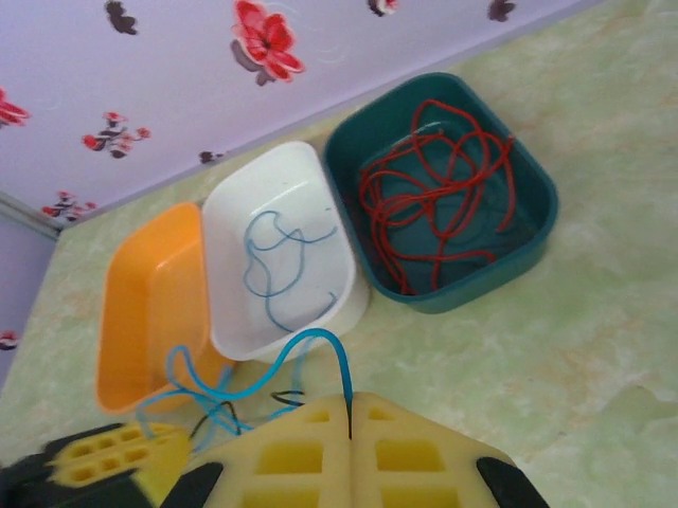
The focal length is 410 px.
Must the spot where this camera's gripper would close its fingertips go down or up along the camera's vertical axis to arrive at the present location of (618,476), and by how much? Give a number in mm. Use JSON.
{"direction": "down", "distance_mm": 111}

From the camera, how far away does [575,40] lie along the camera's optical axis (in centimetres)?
44.9

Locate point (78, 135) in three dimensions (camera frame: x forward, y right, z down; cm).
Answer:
(64.8, -41.8, -18.9)

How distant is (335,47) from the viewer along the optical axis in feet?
1.763

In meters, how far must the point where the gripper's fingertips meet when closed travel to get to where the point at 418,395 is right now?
0.281

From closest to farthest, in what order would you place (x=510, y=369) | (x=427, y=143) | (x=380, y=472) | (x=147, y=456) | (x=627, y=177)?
1. (x=380, y=472)
2. (x=147, y=456)
3. (x=510, y=369)
4. (x=627, y=177)
5. (x=427, y=143)

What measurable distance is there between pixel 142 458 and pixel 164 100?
1.746ft

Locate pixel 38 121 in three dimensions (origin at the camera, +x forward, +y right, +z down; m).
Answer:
(0.623, -0.463, -0.204)

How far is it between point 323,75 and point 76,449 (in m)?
0.515

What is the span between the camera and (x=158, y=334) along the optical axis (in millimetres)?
526

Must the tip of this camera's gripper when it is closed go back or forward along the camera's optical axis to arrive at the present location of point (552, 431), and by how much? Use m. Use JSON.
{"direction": "forward", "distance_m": 0.205}

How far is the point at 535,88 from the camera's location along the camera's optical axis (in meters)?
0.445

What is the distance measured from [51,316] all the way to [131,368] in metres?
0.294

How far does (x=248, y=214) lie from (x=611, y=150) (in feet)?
1.341

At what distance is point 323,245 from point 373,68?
270 mm

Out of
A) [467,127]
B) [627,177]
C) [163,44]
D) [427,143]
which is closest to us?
[627,177]

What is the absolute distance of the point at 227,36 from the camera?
522mm

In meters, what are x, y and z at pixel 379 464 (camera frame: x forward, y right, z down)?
(0.068, 0.006, 0.035)

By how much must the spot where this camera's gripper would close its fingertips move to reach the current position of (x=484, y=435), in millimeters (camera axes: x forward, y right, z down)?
(223, 108, 103)

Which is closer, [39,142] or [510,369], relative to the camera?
[510,369]

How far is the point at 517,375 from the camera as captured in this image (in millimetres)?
325

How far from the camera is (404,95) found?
0.446 m

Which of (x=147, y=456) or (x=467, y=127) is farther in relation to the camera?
(x=467, y=127)

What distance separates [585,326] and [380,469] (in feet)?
1.036

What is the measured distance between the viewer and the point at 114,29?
1.668 feet

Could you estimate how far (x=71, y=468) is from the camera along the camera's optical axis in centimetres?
20.1

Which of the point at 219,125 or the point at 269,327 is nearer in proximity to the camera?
the point at 269,327
